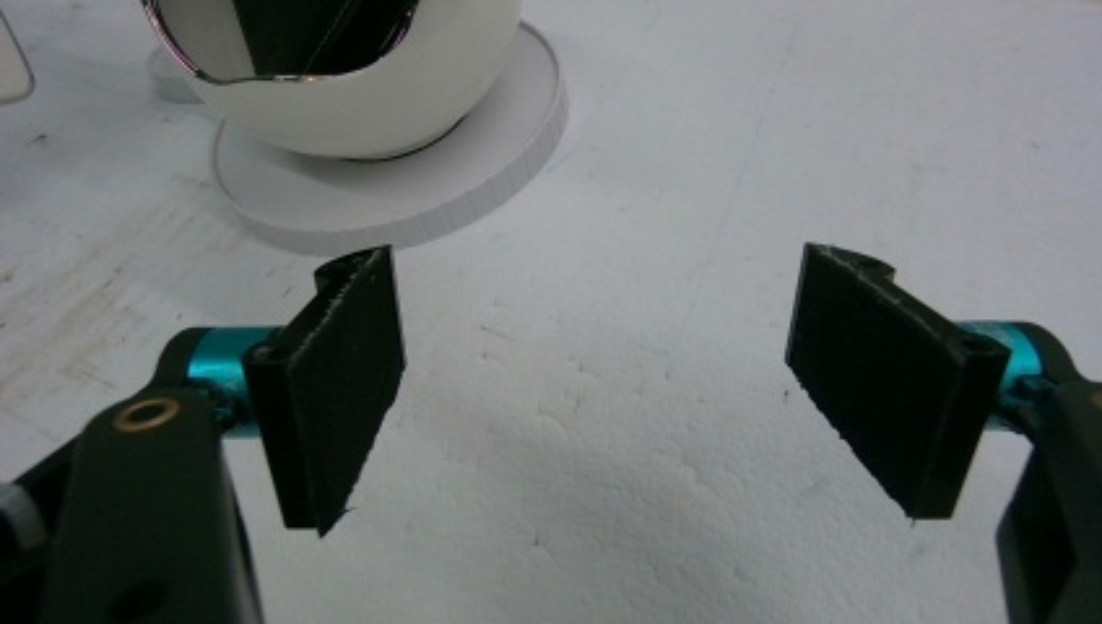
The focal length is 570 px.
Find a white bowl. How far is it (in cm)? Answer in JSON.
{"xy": [378, 110], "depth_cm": 19.5}
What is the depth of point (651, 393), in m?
0.178
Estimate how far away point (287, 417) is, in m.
0.075
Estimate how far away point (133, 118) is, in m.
0.311
